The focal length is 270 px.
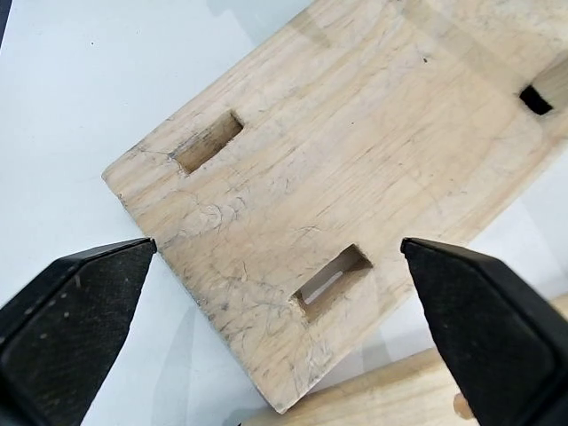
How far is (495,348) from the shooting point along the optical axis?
65 millimetres

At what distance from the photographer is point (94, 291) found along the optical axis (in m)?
0.071

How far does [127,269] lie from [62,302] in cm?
2.6

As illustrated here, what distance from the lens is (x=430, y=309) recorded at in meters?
0.086

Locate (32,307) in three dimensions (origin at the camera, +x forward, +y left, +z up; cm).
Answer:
(5.8, 5.4, -1.7)

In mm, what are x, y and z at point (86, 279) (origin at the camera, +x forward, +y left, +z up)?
(68, 49, -12)

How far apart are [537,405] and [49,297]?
0.370 feet

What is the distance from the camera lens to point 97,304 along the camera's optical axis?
0.072 meters

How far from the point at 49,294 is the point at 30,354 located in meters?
0.014

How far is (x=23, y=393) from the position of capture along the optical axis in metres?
0.061

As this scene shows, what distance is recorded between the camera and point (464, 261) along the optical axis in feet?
0.231

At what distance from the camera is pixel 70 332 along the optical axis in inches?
2.55

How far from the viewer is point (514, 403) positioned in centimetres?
6.4

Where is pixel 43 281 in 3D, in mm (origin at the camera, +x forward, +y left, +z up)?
(63, 56, -12)

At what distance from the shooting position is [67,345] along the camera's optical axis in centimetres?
6.4
